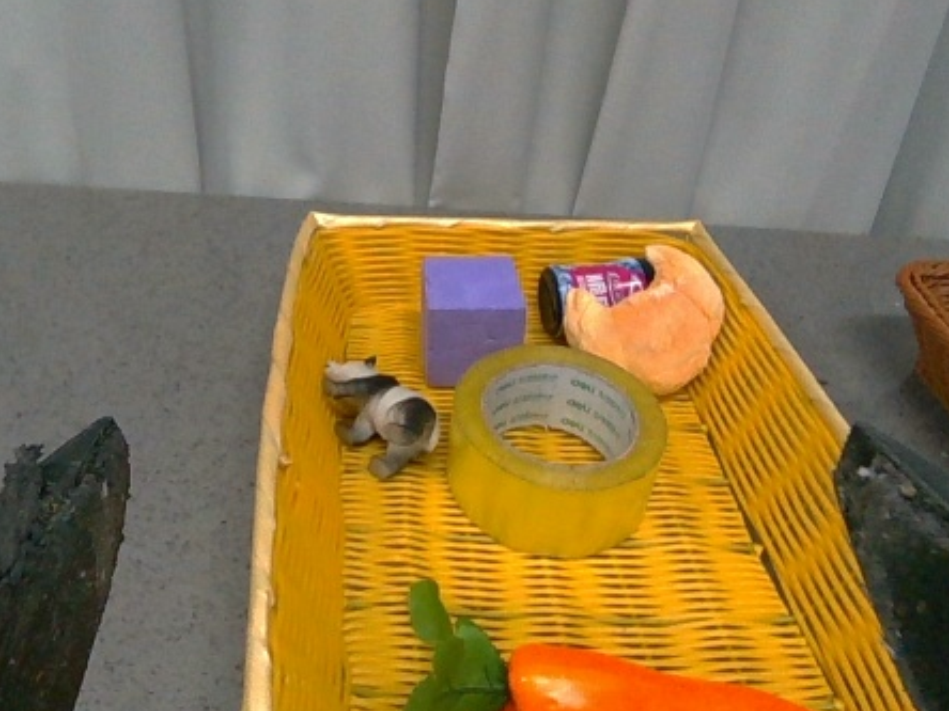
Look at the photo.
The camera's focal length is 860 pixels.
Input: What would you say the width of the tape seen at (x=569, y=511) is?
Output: 10.2 centimetres.
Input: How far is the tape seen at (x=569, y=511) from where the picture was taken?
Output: 40.4 centimetres.
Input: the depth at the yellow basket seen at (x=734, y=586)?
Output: 41.3 centimetres.
